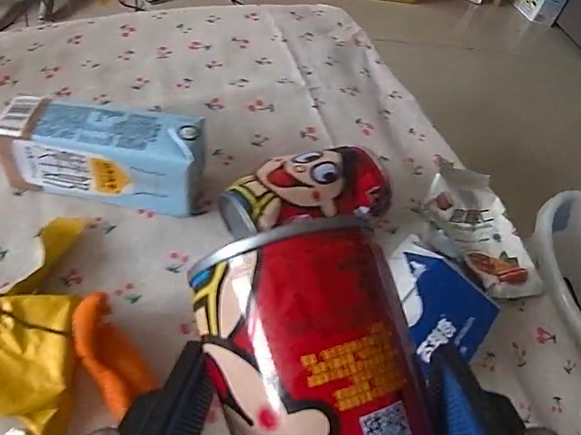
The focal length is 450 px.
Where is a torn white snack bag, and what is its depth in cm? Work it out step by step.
Position in the image: (477, 234)
Endpoints: (439, 168), (508, 300)
Apparent span = sqrt((508 - 439)^2 + (300 - 168)^2) = 149 px
True span: about 9.6 cm
Depth = focal length * true span / apparent span = 450 * 9.6 / 149 = 29.0 cm
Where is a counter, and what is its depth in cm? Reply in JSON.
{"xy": [309, 72], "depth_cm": 34.2}
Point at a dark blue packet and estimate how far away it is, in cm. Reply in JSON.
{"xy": [449, 307], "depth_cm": 23.4}
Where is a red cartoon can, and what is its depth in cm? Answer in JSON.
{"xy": [339, 408], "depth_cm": 8.4}
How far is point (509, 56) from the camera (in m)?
1.17
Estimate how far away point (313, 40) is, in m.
0.37
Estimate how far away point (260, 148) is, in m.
0.29
